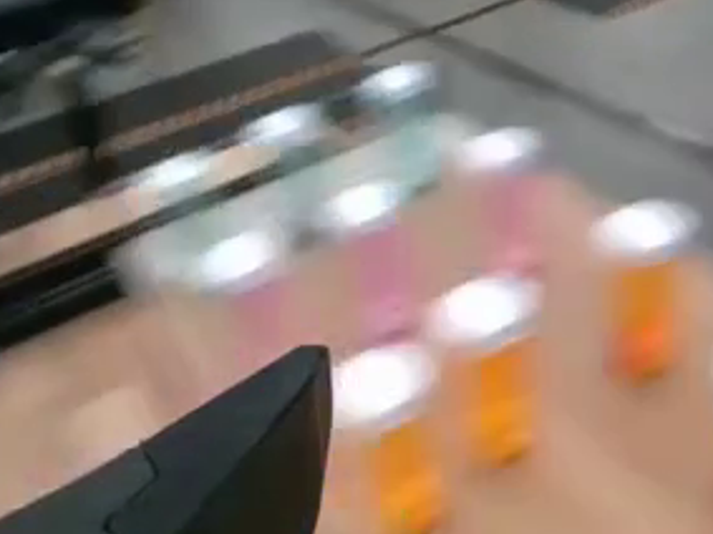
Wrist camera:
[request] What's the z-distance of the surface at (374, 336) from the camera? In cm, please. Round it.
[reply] Approximately 34 centimeters.
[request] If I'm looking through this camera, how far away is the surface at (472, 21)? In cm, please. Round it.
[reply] Approximately 321 centimeters.
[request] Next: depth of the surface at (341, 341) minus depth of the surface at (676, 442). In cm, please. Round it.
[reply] Approximately 6 centimeters.
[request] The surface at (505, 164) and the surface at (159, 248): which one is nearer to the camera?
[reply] The surface at (505, 164).
